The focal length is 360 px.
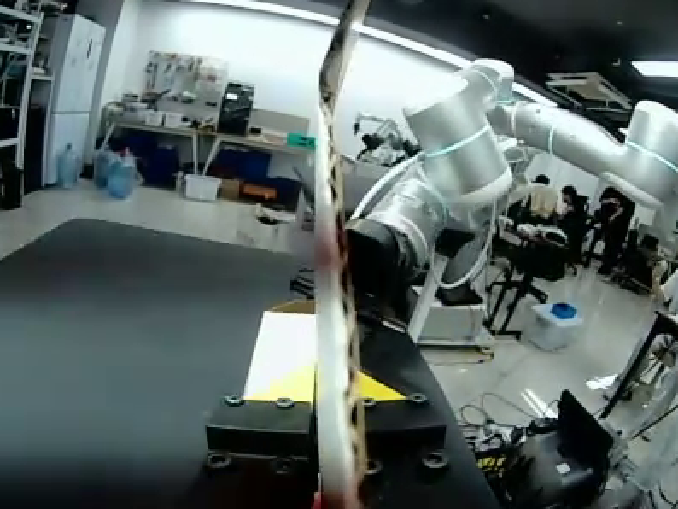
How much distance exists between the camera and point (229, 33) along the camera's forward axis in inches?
159.39

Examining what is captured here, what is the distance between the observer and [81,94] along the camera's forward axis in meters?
3.05

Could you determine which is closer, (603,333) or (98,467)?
(98,467)

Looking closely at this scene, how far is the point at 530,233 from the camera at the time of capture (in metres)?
1.96

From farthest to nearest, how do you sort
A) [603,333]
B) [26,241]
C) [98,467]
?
1. [603,333]
2. [26,241]
3. [98,467]

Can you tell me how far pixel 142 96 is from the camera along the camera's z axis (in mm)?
3979

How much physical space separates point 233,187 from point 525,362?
3.53 metres

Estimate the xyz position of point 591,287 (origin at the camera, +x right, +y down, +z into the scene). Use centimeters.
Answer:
(360.4, 52.8, 422.3)

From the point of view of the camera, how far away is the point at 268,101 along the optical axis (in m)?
4.42

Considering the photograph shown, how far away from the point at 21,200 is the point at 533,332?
14.401 ft

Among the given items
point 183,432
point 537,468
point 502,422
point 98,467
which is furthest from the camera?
point 502,422

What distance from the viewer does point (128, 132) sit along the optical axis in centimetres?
377.8

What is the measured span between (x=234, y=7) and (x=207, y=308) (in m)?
5.02

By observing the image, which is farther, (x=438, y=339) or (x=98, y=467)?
(x=438, y=339)

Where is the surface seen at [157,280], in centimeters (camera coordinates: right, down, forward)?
(-28.0, 4.4, 51.0)

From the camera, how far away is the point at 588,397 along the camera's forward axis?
1738mm

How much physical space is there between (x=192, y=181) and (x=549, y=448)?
12.923ft

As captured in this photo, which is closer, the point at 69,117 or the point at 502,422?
the point at 502,422

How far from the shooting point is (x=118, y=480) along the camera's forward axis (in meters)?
0.20

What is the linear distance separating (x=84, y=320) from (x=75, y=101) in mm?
4115

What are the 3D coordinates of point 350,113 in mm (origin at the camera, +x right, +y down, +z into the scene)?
(171, -1910, 4639)

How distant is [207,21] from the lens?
393.8cm

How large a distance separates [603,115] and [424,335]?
18.242ft
